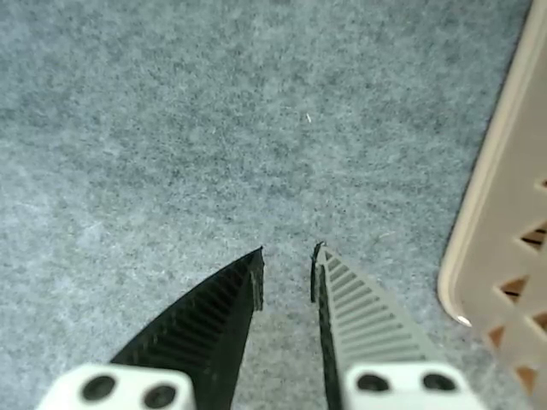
Query: What distance separates the basket located at (504, 214) from the camera (cm)? Just the number.
Result: 10.9
Query: Tell me how far it is between pixel (55, 298) and pixel (309, 69). Give it in cm. Just the number.
Result: 12.2
Query: distance camera pixel (273, 329)
Give it in cm. Just the number.
Result: 14.4
